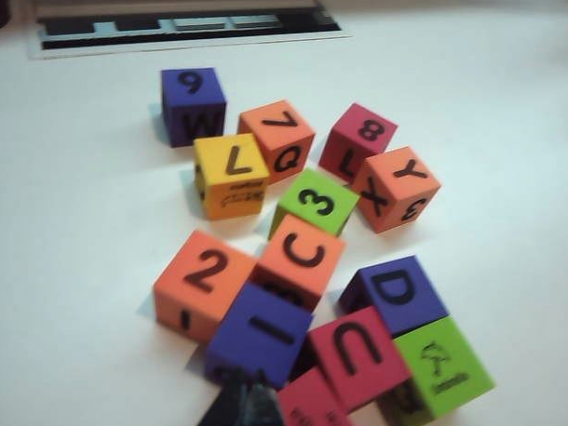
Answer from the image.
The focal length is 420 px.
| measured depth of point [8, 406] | 25.7 cm |
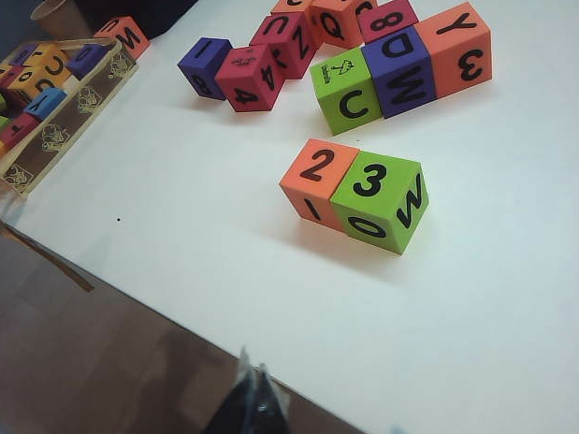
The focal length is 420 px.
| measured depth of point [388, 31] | 39.2 cm |
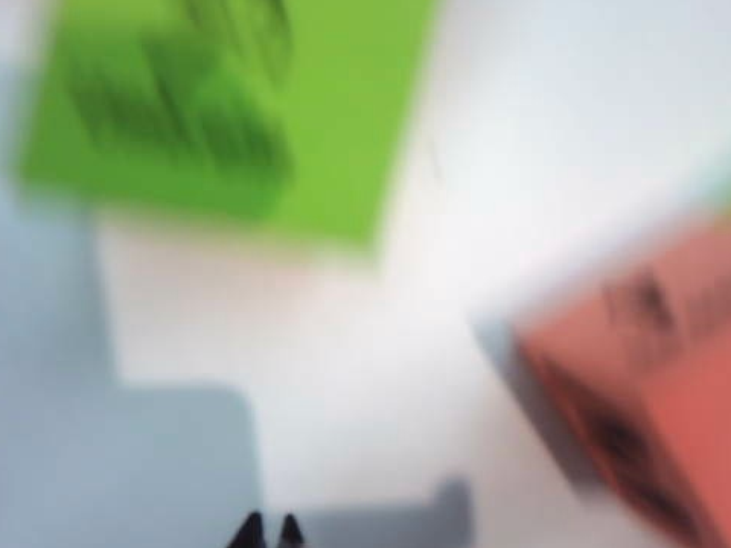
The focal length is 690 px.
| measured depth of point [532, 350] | 14.9 cm |
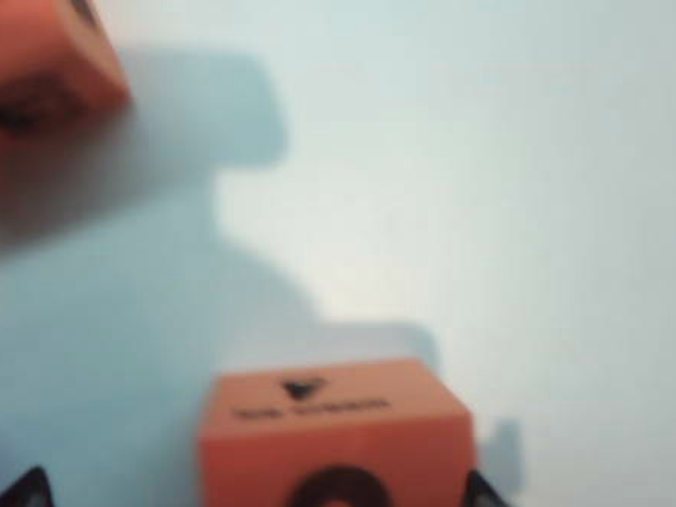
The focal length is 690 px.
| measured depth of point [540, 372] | 17.5 cm |
